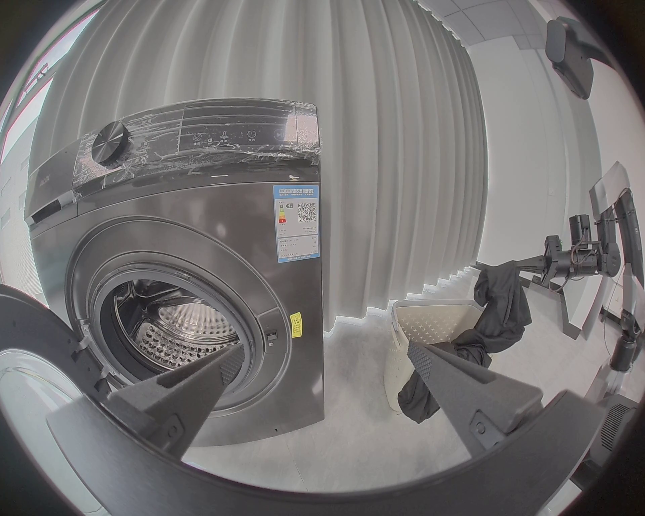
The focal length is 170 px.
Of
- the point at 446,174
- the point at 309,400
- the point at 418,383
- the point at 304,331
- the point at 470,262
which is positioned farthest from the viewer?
the point at 470,262

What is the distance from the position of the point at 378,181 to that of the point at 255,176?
2.621ft

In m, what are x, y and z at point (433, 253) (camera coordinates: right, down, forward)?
(0.885, -0.038, 1.241)

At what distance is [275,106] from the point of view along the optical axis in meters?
0.185

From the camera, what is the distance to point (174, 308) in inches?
17.71

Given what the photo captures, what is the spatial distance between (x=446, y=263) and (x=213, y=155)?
1.710m

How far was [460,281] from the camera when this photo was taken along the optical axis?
1447 millimetres

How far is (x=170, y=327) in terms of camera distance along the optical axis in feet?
1.387

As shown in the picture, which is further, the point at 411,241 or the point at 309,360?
the point at 411,241

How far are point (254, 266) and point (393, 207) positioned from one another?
0.845 m

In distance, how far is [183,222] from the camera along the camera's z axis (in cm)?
18.5

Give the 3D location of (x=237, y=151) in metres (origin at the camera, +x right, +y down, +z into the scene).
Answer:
(-0.102, -0.129, 0.177)

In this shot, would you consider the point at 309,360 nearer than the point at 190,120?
No

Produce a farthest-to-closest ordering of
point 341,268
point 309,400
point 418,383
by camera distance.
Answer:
point 341,268 > point 309,400 > point 418,383

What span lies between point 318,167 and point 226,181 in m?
0.126

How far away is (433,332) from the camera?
60.5cm

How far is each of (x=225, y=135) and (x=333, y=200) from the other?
568 millimetres

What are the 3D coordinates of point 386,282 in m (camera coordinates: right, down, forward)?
(0.386, 0.145, 1.004)

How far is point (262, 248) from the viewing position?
0.772 feet

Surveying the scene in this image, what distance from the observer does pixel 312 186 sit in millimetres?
237

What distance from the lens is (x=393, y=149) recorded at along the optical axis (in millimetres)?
782

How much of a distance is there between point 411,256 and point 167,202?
1.165 metres

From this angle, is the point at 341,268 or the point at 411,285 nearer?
the point at 341,268
